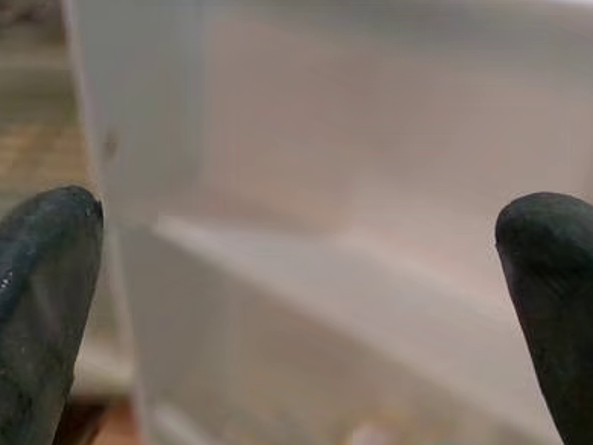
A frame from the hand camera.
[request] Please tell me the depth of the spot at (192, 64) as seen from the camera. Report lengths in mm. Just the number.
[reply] 390
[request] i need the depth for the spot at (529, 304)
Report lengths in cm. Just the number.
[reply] 9.5
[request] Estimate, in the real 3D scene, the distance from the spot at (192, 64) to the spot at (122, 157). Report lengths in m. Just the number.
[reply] 0.079
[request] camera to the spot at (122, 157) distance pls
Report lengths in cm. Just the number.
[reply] 40.8
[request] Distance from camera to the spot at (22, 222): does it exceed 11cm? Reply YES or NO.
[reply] NO
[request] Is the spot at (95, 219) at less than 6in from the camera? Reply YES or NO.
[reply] YES
